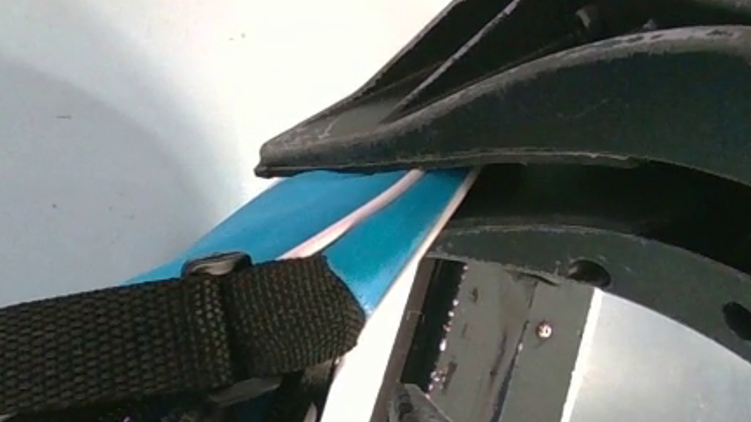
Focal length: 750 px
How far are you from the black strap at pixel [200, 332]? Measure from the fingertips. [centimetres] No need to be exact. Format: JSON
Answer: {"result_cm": 4}
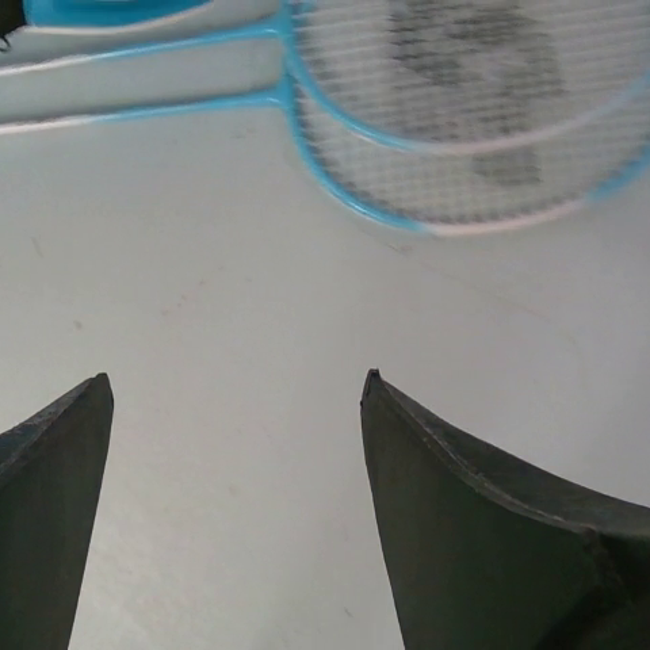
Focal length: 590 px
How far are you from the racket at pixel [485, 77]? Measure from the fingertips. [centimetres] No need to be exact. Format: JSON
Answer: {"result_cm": 31}
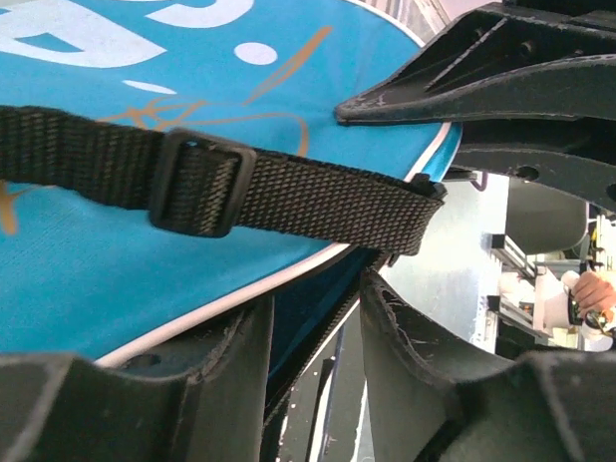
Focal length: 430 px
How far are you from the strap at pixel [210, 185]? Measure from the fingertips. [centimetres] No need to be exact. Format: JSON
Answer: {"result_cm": 6}
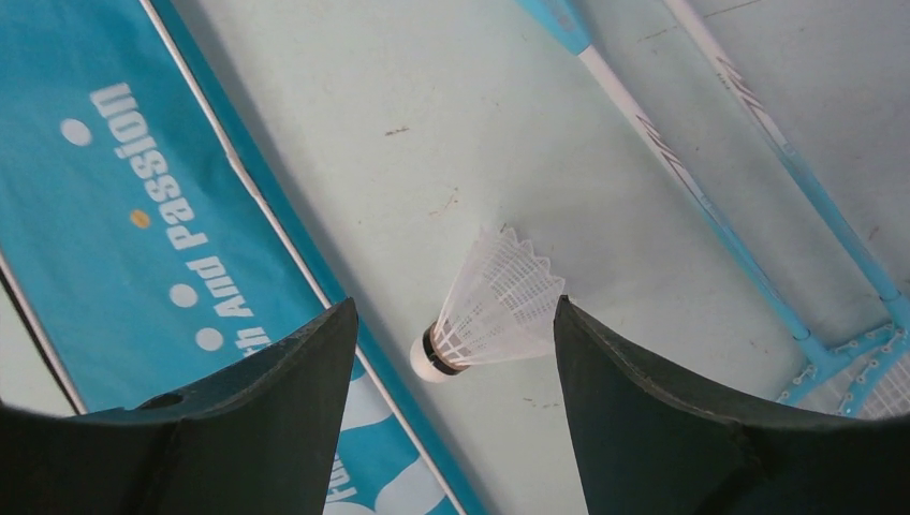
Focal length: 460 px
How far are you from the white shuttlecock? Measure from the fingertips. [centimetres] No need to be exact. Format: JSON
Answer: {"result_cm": 8}
